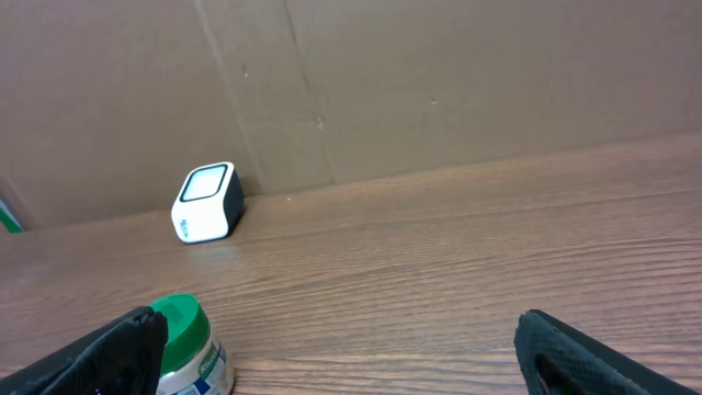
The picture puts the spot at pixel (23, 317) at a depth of 494 mm.
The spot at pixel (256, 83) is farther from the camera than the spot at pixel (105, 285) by 81 mm.
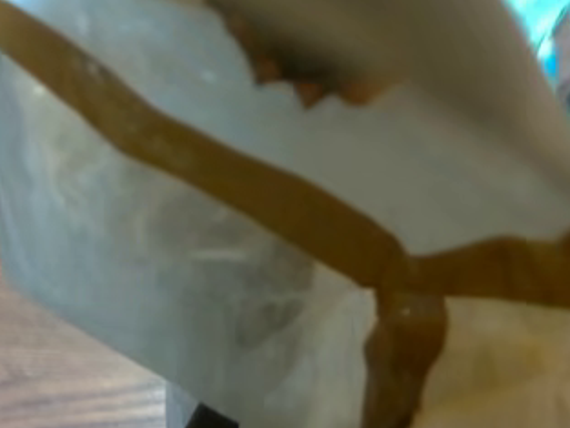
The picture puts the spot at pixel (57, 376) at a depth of 418 mm.
